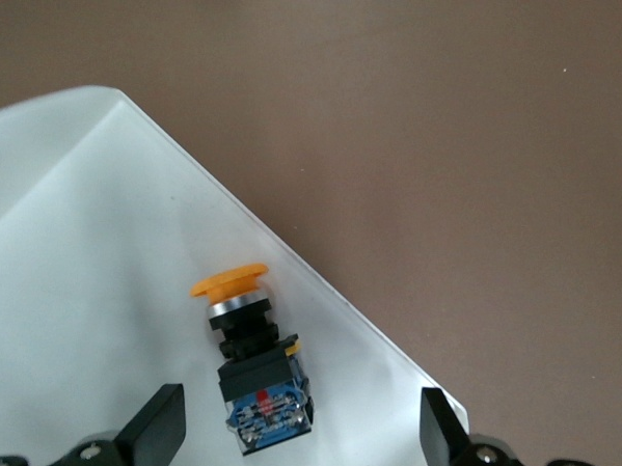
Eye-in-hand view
To line the gripper up with the button at (249, 358), it needs to move 2.7 centimetres left.
In the gripper frame, the vertical correction needed to align with the button at (249, 358) is 0.8 centimetres up.
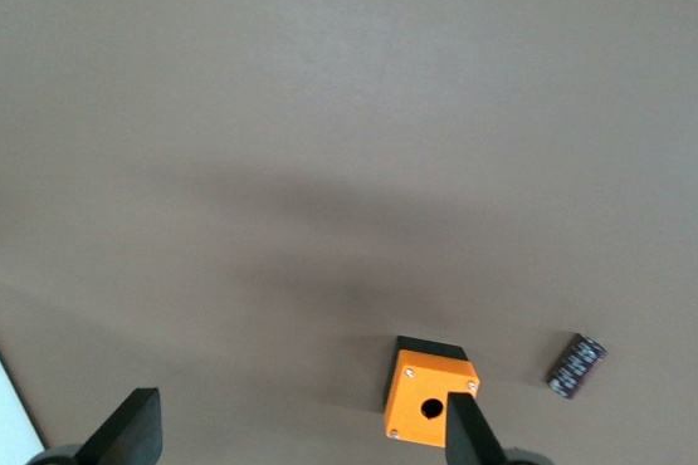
To line the gripper up with the orange cube at (432, 399), it needs to move 10.2 centimetres right.
